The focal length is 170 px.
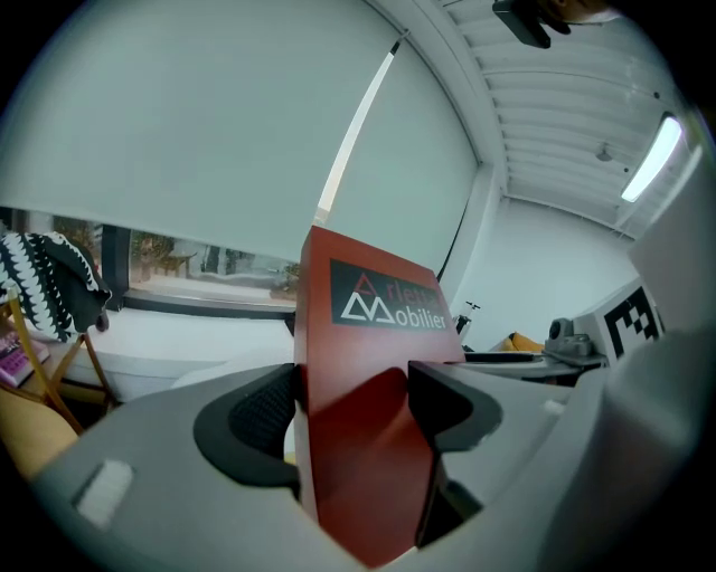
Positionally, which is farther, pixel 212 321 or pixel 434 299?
pixel 212 321

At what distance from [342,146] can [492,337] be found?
3.250 metres

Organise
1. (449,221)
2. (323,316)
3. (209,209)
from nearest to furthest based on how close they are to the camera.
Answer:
(323,316) < (209,209) < (449,221)

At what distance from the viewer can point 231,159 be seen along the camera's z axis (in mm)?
395

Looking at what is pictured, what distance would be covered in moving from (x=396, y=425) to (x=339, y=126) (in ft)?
2.835

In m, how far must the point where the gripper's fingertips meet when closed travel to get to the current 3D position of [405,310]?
0.045

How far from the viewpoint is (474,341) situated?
7.911ft

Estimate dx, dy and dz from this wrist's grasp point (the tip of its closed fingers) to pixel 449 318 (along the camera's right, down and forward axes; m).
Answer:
(0.078, -0.020, 0.028)

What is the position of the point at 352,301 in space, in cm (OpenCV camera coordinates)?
(-0.1, 1.2, 10.5)

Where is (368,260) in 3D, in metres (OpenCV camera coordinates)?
(0.011, -0.016, 0.125)

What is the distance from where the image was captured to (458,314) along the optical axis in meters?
2.392

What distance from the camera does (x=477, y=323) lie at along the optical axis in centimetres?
240.0

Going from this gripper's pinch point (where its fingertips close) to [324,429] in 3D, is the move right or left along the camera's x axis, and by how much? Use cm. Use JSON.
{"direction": "left", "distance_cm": 2.2}

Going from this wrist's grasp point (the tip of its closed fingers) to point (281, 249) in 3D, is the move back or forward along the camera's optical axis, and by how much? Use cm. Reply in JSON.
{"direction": "forward", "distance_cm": 51.9}

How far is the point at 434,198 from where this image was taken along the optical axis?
3.716 feet

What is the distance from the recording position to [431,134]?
843mm

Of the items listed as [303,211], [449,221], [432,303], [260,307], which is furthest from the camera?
[449,221]

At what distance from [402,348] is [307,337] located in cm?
6.3

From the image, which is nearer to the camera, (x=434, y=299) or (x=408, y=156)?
(x=434, y=299)

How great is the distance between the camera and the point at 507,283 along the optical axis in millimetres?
2168

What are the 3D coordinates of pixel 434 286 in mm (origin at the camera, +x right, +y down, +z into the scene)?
(75, 4, 149)

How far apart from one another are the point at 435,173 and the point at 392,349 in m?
1.365

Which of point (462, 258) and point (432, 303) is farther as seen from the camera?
point (462, 258)

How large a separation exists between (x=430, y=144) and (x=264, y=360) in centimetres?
151.2

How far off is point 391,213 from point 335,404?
985 mm

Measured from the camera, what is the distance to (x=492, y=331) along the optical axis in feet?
7.416

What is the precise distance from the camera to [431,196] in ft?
3.588
